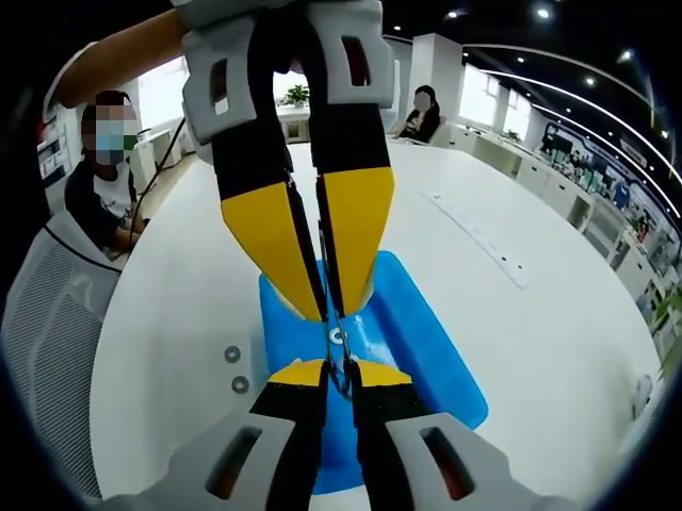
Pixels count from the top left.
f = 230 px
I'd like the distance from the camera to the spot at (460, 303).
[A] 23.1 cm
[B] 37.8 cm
A

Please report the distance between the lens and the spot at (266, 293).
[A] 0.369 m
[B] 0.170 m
B

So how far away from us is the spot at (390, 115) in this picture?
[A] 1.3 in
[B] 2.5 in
B

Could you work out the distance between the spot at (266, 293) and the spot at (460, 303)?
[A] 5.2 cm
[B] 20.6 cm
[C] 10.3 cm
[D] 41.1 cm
B

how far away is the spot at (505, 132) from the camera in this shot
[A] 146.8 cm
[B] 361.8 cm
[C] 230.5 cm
B

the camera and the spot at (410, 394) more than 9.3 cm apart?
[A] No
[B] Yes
A

